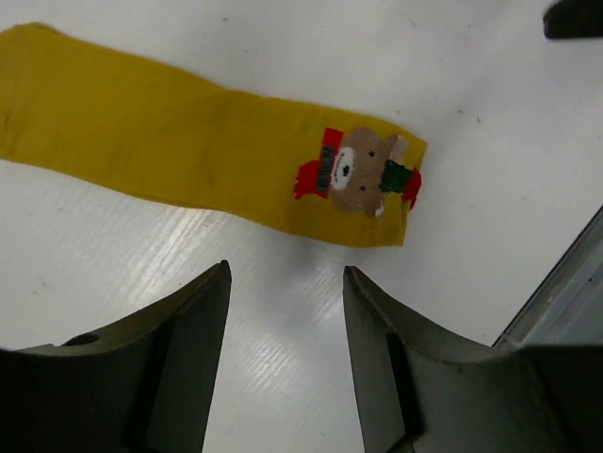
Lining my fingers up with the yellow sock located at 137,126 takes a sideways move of 97 millimetres left.
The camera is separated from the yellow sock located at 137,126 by 227 millimetres.
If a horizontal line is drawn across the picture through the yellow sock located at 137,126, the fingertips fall below it.
